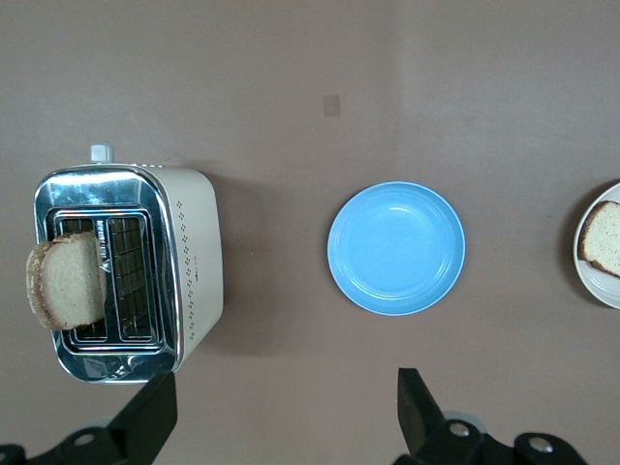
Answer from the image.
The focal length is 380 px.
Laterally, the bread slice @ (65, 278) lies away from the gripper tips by 24.5 centimeters left.
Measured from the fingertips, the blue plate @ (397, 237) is 42.0 centimeters away.
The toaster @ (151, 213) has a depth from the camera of 39.4 centimeters.
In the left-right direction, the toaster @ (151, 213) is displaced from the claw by 16.0 centimeters left.
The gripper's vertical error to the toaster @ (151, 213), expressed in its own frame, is 6.6 centimeters up.
